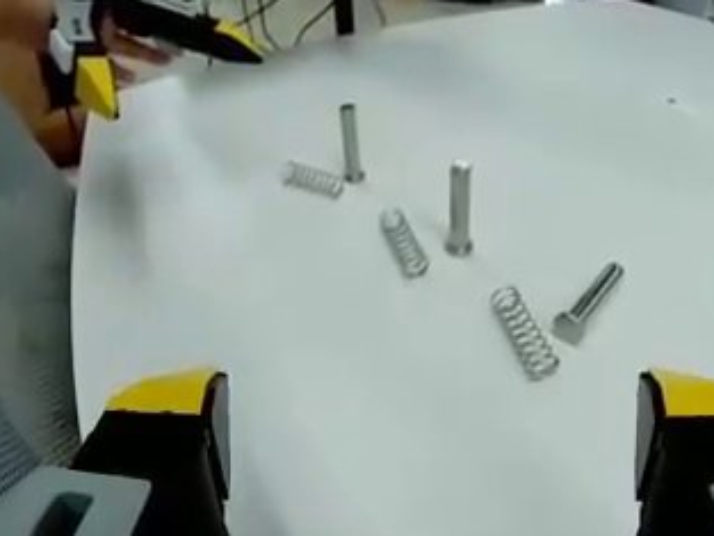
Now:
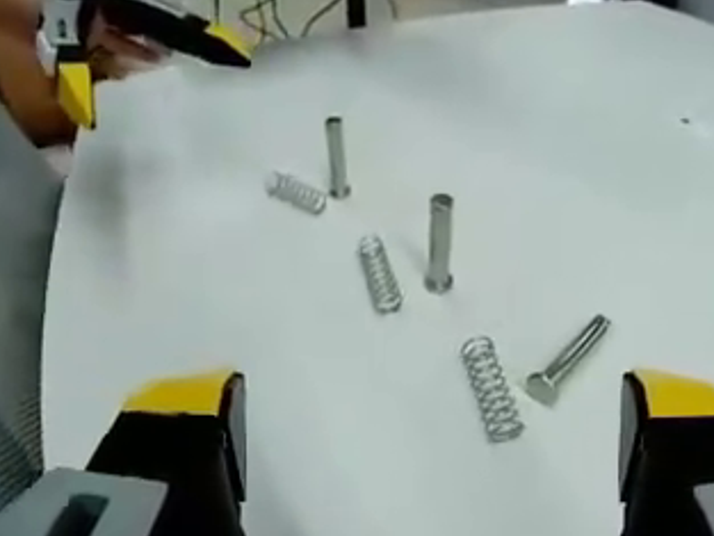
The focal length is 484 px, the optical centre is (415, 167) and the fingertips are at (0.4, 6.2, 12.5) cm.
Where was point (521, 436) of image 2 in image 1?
[556, 372]
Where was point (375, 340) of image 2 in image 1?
[401, 304]
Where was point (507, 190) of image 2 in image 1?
[513, 166]
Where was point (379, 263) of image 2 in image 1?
[403, 233]
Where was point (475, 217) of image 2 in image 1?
[488, 191]
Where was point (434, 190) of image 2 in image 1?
[451, 162]
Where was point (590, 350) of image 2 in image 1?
[610, 289]
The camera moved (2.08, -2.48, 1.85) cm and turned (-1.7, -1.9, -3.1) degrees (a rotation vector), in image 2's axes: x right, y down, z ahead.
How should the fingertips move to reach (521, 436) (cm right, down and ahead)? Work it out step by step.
Same point in image 1: (556, 372)
Lens distortion: too large to triangulate
Estimated depth: about 18.8 cm
Right of the camera: about 4.7 cm
Down from the camera: about 12.0 cm
From the fingertips = (right, down, depth) - fingertips = (4.7, 12.0, 18.8) - (0.4, 6.2, 12.5) = (4.3, 5.8, 6.3) cm
Between the fingers? no
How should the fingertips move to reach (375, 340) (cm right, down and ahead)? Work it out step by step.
Same point in image 1: (401, 304)
Lens distortion: too large to triangulate
Estimated depth: about 23.8 cm
Right of the camera: about -2.1 cm
Down from the camera: about 9.0 cm
From the fingertips = (right, down, depth) - fingertips = (-2.1, 9.0, 23.8) - (0.4, 6.2, 12.5) = (-2.5, 2.8, 11.3) cm
Between the fingers? no
